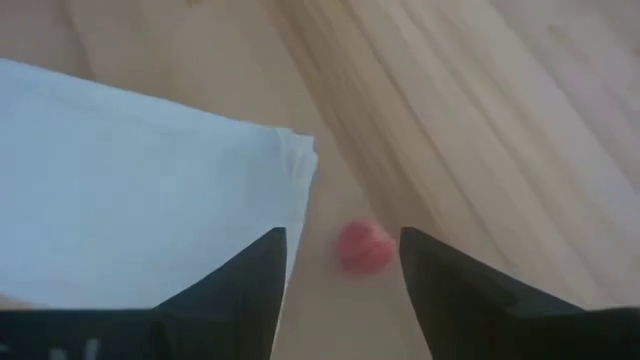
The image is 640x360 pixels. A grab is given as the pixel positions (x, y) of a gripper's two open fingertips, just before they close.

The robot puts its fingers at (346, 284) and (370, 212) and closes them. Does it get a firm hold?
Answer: Yes

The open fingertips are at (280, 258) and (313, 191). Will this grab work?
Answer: No

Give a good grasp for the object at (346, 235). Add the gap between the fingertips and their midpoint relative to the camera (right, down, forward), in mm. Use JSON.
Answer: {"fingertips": [[344, 205], [379, 296]], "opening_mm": 49, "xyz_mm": [22, 35, 169]}

